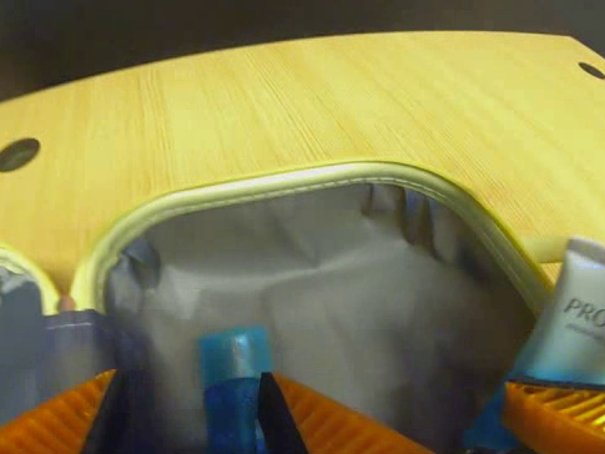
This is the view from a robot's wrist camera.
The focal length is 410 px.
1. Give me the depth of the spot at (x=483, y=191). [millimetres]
Close to 339 mm.
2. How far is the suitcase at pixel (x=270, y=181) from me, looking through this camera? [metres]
The camera is 0.218 m from the suitcase at pixel (x=270, y=181).
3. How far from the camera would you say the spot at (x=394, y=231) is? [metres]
0.239 m, roughly.
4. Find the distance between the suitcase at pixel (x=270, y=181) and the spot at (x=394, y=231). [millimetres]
Just about 83 mm.
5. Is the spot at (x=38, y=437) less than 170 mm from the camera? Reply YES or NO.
YES
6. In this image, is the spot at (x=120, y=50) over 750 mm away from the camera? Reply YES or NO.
NO
